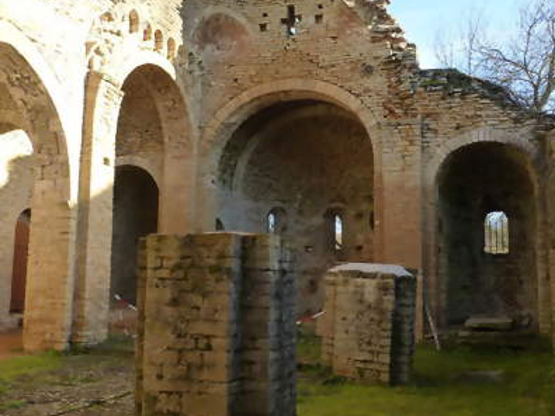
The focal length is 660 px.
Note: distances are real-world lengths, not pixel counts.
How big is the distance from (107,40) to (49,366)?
599cm

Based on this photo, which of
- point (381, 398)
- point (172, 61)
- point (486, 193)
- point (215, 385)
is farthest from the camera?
point (486, 193)

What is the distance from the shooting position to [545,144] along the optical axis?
46.3ft

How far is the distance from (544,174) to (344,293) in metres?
6.82

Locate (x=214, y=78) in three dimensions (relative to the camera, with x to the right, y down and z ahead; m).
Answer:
(-1.58, -3.24, 16.22)

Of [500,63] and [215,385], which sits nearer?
[215,385]

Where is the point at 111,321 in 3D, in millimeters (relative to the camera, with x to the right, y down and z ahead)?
(-4034, 2737, 16059)

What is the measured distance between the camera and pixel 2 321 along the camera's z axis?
14568 mm

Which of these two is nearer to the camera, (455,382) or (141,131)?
(455,382)

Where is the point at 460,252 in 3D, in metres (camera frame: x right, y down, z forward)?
(4.64, 1.10, 17.39)

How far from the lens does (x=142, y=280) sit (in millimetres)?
5797

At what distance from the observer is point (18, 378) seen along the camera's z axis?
355 inches

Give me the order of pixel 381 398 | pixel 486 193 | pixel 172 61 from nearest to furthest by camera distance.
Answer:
1. pixel 381 398
2. pixel 172 61
3. pixel 486 193

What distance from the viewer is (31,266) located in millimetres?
11548

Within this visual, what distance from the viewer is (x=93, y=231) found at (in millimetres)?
11878

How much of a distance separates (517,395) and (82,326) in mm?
7048

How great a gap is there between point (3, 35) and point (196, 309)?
6644 millimetres

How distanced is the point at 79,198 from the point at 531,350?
8374 mm

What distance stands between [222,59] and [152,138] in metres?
2.67

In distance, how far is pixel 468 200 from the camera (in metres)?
17.6

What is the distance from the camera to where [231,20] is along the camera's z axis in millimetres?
16151

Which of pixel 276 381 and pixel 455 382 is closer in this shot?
pixel 276 381

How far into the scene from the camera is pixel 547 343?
12.2 meters
